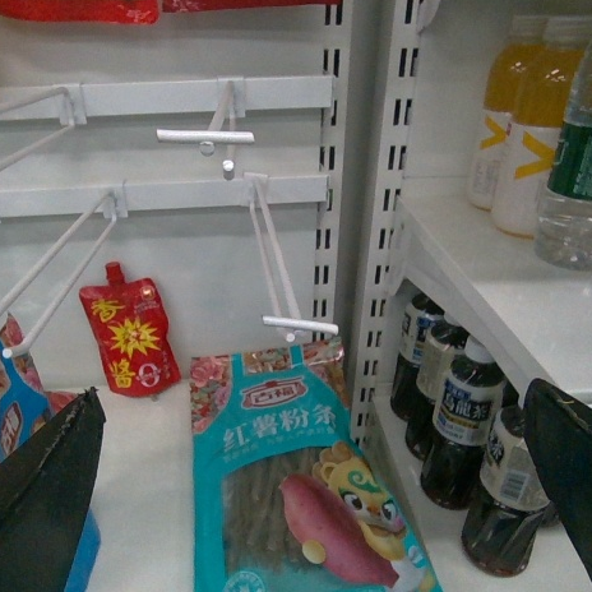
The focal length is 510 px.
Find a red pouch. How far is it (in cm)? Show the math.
Location: (128, 343)
Edges: (96, 340), (167, 317)
Size in the image = sqrt((167 - 96)^2 + (340 - 317)^2) = 75 px
Real size ≈ 9.3 cm
Distance = focal length * real size / size in the image = 510 * 9.3 / 75 = 63.2 cm
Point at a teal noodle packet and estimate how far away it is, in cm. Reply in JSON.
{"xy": [291, 491], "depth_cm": 46.6}
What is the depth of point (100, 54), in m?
0.47
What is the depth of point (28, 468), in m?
0.08
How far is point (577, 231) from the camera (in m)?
0.41
